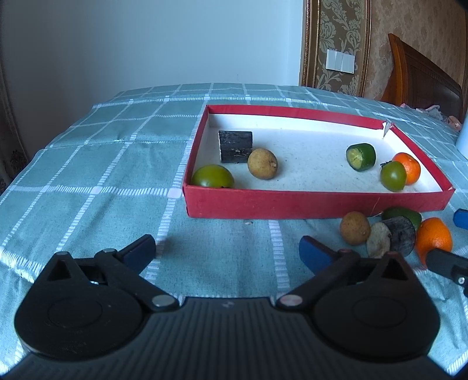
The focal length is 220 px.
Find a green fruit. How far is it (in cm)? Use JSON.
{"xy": [213, 176], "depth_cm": 16.8}
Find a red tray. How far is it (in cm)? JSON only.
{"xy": [316, 203], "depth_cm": 15.9}
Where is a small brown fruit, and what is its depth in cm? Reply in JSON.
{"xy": [354, 228], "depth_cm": 14.4}
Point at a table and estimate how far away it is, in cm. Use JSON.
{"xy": [88, 175], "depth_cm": 22.4}
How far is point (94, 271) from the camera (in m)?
0.080
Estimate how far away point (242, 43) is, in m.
0.705
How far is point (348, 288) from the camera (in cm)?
6.0
